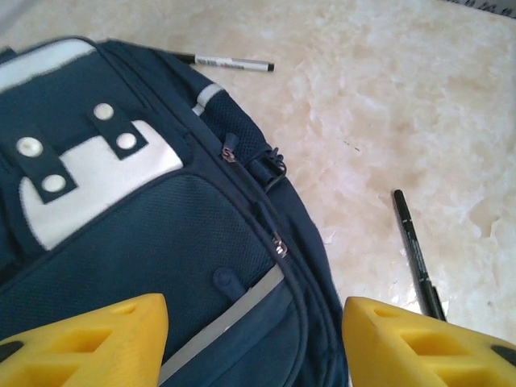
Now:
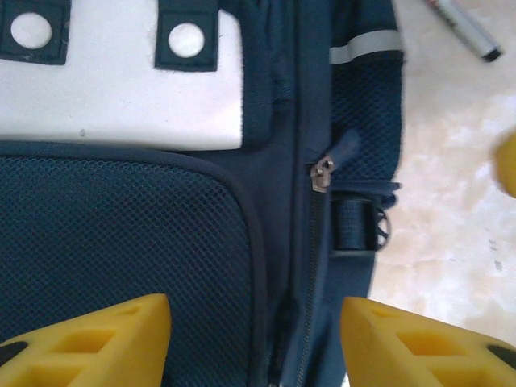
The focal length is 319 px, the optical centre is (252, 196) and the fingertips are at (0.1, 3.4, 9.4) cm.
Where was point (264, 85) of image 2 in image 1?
[174, 133]
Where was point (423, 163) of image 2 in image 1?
[282, 132]
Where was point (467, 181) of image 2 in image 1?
[309, 124]
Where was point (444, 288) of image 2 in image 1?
[343, 178]
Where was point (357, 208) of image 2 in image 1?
[259, 162]
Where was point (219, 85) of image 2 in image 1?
[154, 146]
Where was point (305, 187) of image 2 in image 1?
[225, 163]
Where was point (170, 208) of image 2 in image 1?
[173, 197]
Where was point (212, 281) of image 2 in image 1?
[216, 214]
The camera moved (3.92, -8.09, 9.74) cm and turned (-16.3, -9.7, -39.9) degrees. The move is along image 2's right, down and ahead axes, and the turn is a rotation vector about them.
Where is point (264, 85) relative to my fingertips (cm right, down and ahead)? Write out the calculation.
Same point in image 1: (174, 133)
Lens distortion: small
Corrected for the turn = (174, 133) rotated by (16.3, 9.7, 39.9) degrees = (317, 17)
Disparity in y = 17 − 85 = -68 px
Pixels from centre = 17 − 196 = -179 px
Depth = (focal length × move down − pixels from centre × move ahead) / disparity = (319 × (-8.09) − (-179) × 9.74) / (-68) = (-2580.71 − (-1743.46)) / (-68) = -837.25 / (-68) = 12.3 cm
Right of the camera = (x − centre x) × depth / focal length = (264 − 252) × 12.3 / 319 = 0.5 cm
Down from the camera = (y − centre y) × depth / focal length = (85 − 196) × 12.3 / 319 = -4.3 cm
From the fingertips = (right, down, depth) − fingertips = (0.5, -4.3, 12.3) − (0.1, 3.4, 9.4) = (0.4, -7.7, 2.9) cm
Would closing now pinch that exact spot? no
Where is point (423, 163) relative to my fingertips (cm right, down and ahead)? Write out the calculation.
Same point in image 1: (282, 132)
Lens distortion: small
Corrected for the turn = (282, 132) rotated by (16.3, 9.7, 39.9) degrees = (412, 92)
Disparity in y = 92 − 163 = -71 px
Pixels from centre = 92 − 196 = -104 px
Depth = (focal length × move down − pixels from centre × move ahead) / disparity = (319 × (-8.09) − (-104) × 9.74) / (-71) = (-2580.71 − (-1012.96)) / (-71) = -1567.75 / (-71) = 22.1 cm
Right of the camera ≈ 12.0 cm
Down from the camera ≈ -2.3 cm
From the fingertips = (right, down, depth) − fingertips = (12.0, -2.3, 22.1) − (0.1, 3.4, 9.4) = (11.9, -5.7, 12.7) cm
Would closing now pinch that exact spot? no
